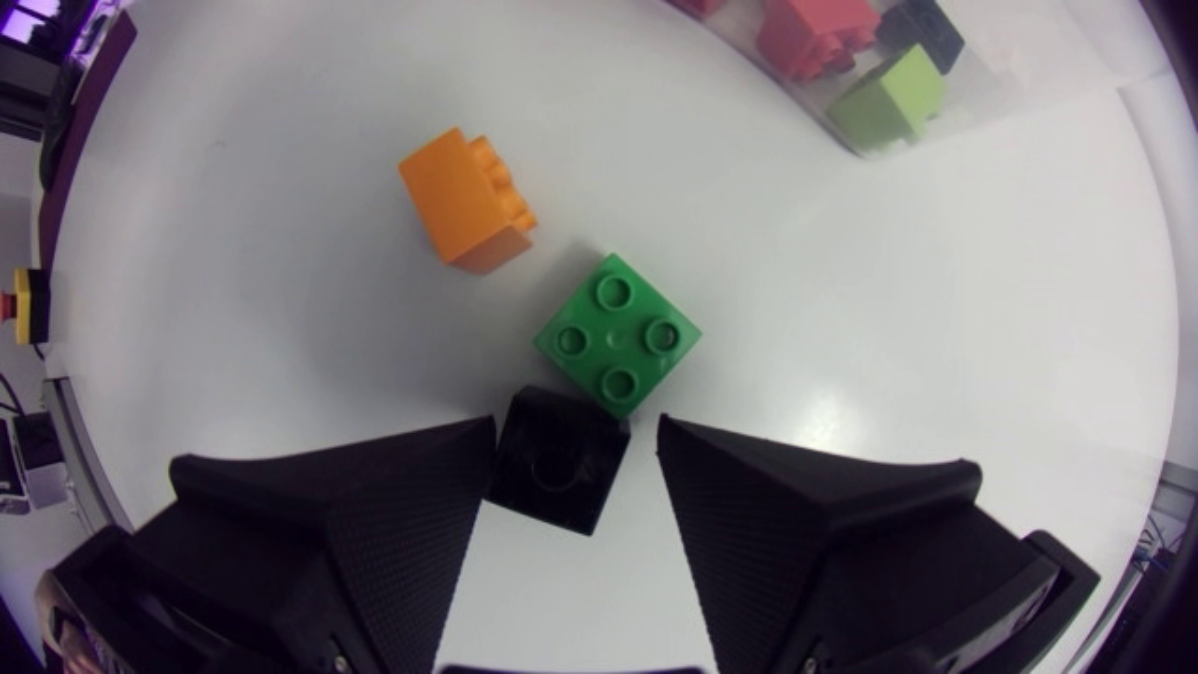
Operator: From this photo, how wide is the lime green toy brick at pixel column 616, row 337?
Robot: 31mm
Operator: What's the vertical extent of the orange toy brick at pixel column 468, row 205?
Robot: 31mm
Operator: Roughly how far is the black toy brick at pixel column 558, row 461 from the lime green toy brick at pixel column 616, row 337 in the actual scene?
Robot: 36mm
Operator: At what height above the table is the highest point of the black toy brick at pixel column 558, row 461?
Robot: 20mm
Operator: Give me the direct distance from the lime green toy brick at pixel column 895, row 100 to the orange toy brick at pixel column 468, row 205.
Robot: 119mm
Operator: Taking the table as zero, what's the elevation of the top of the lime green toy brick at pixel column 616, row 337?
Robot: 22mm
